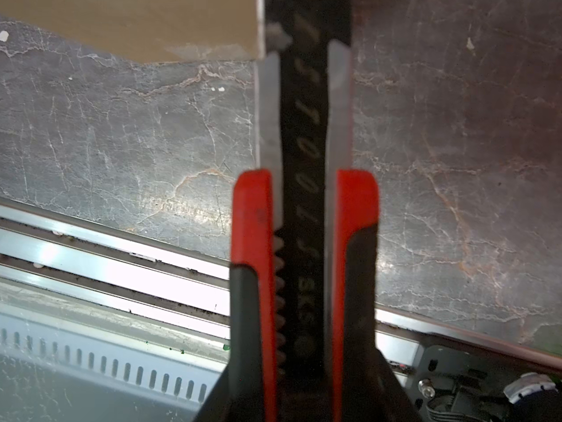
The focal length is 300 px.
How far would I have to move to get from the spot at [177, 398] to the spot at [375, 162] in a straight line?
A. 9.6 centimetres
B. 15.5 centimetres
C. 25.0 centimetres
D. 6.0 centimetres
C. 25.0 centimetres

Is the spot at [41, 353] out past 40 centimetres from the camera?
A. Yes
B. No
B. No

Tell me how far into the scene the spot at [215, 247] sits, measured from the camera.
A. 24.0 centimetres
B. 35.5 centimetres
A. 24.0 centimetres

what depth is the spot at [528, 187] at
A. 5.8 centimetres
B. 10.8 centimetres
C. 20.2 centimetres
C. 20.2 centimetres

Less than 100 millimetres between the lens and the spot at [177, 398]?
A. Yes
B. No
B. No

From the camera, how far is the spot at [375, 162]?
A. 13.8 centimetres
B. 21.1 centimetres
B. 21.1 centimetres

